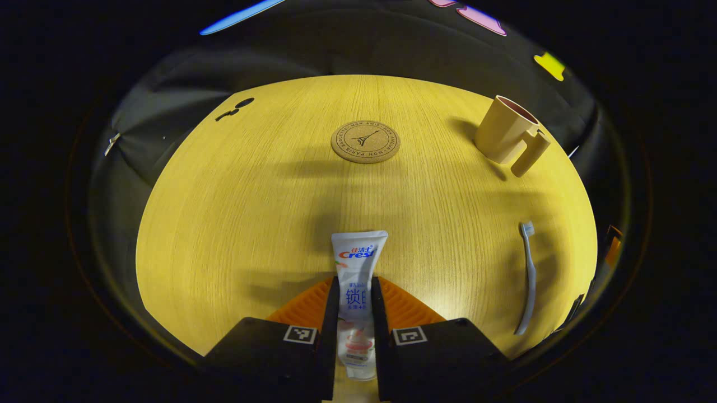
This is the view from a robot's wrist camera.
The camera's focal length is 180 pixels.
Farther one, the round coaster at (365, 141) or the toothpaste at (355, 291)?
the round coaster
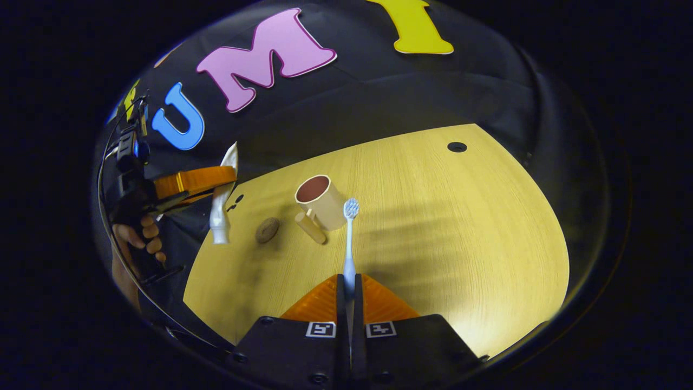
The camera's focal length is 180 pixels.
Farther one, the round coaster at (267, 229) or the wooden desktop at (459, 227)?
the round coaster
